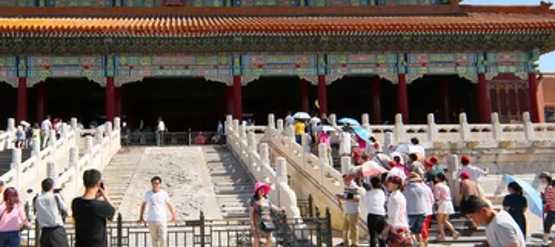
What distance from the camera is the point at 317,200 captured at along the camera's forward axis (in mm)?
12350

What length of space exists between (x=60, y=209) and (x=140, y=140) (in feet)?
48.2

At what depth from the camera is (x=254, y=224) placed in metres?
8.68

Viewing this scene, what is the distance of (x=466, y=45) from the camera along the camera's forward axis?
2487 cm

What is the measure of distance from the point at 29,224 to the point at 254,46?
15349 millimetres

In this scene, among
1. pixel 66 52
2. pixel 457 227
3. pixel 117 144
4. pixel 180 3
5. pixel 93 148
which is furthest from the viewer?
pixel 180 3

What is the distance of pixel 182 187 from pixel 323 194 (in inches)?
158

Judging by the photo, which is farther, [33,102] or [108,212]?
[33,102]

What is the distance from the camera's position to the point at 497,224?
420 cm

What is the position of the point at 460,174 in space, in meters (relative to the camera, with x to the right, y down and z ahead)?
(3.37, 0.97, 10.99)

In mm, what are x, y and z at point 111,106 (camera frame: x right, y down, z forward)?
(-6974, -712, 21883)

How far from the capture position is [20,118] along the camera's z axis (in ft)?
70.0

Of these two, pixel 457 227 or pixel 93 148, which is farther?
pixel 93 148

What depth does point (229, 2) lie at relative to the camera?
26712mm

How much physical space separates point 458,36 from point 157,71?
41.8ft

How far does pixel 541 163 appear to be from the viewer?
60.3 feet

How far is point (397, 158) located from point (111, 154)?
29.3 ft

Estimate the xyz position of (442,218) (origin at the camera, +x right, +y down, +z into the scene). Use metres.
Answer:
(3.02, 1.81, 10.92)

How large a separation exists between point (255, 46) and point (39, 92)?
950cm

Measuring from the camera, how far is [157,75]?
74.9ft

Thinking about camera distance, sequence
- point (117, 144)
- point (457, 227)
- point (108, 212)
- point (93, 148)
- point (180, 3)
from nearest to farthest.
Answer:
point (108, 212) → point (457, 227) → point (93, 148) → point (117, 144) → point (180, 3)

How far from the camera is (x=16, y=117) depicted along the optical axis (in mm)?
24338

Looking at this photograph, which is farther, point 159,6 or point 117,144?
point 159,6
